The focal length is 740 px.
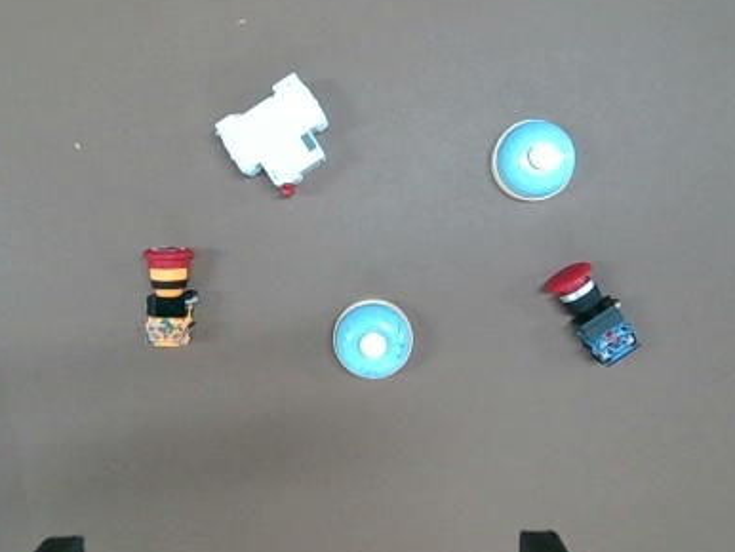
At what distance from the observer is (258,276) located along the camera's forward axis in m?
0.600

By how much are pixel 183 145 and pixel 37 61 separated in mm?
137

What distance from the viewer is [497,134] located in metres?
0.592

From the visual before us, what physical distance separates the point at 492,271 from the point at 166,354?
0.275 metres

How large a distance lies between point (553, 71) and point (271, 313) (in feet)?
0.976

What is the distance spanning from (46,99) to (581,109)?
43.1 cm

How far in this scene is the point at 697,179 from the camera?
592 millimetres

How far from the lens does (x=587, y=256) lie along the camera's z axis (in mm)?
597

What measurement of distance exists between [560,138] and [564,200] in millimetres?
58

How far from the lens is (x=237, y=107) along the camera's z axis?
0.591 metres

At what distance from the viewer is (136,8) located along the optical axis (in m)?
0.585

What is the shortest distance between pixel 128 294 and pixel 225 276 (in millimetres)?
82

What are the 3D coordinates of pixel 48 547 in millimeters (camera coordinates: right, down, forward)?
(-62, 52, 140)

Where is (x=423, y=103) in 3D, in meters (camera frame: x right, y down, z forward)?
(0.045, -0.138, 0.591)

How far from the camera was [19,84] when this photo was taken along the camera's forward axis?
58.9 centimetres

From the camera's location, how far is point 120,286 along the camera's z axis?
1.968ft

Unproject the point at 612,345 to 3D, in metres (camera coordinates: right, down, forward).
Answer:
(0.188, 0.053, 0.571)

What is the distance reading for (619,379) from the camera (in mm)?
603
